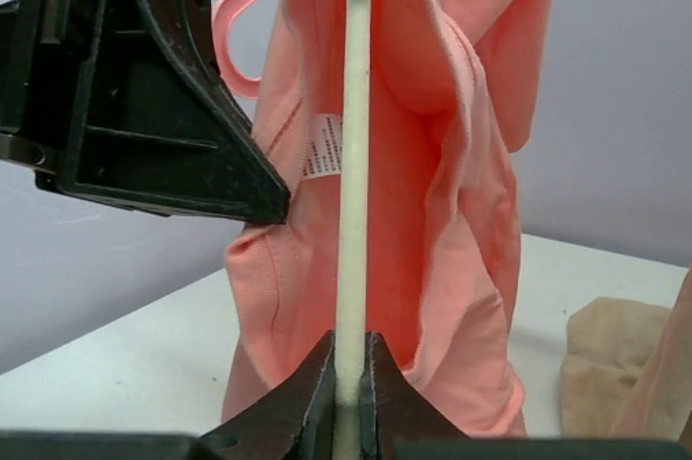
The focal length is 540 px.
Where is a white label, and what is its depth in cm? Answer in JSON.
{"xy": [325, 144], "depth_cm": 18.6}
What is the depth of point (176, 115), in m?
0.199
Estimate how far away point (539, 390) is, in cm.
51.6
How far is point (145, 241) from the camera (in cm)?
80.2
